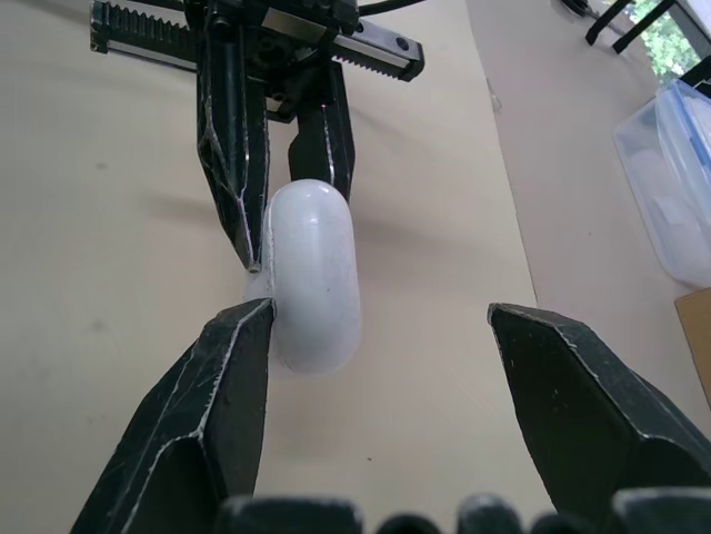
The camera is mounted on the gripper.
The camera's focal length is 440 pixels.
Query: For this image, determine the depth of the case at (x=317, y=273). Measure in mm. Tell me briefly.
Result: The case at (x=317, y=273) sits 108 mm from the camera.
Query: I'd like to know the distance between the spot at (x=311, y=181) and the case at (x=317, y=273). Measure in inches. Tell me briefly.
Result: Straight-line distance, the spot at (x=311, y=181) to the case at (x=317, y=273): 1.1 in.
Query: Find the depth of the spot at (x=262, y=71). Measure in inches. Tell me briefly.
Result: Along the camera's viewing axis, the spot at (x=262, y=71) is 5.7 in out.
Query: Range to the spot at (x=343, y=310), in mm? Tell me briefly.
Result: The estimated depth of the spot at (x=343, y=310) from the camera is 110 mm.
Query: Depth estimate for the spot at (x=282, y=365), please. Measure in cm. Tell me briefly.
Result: From the lens, the spot at (x=282, y=365) is about 11.3 cm away.
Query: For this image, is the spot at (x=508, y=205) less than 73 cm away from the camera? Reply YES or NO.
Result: YES
